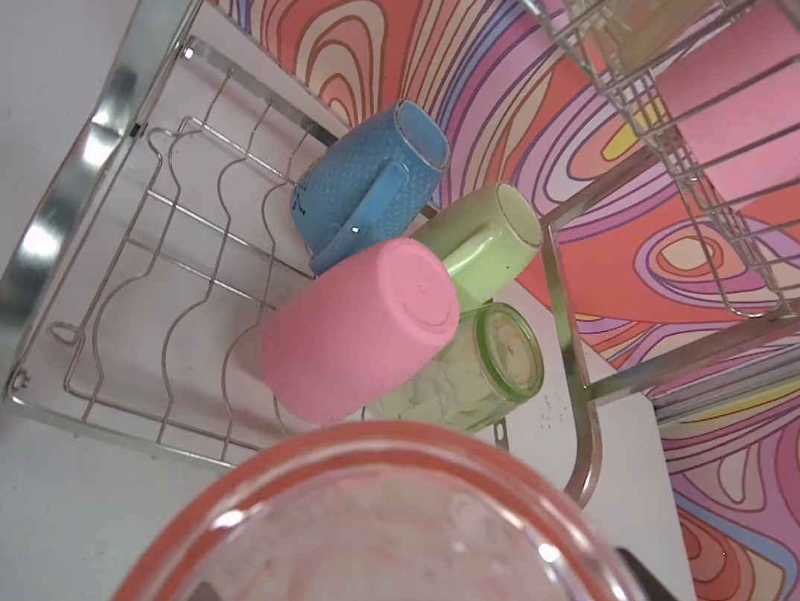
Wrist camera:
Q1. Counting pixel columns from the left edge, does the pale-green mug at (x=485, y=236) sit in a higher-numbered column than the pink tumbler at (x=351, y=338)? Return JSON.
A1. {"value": "yes"}

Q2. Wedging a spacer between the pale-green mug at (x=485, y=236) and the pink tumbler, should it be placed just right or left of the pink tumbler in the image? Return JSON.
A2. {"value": "right"}

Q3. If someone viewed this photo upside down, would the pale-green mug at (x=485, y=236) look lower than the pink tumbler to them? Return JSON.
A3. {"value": "yes"}

